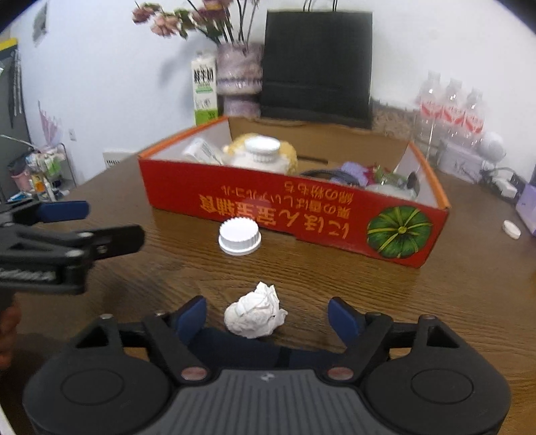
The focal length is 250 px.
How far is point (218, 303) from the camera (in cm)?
19.1
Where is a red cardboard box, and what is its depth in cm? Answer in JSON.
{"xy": [268, 204], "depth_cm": 23.2}
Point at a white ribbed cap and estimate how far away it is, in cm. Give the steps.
Location: (240, 236)
Edge pixels: (218, 236), (261, 236)
Size in the image = 261 - 218 = 43 px
Physical size ≈ 4.0 cm
Distance from the camera = focal length × physical size / size in the image = 250 × 4.0 / 43 = 23.3 cm
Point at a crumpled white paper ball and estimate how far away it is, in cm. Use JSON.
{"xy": [256, 316], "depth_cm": 15.3}
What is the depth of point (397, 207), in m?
0.19
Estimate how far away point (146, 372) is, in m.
0.05
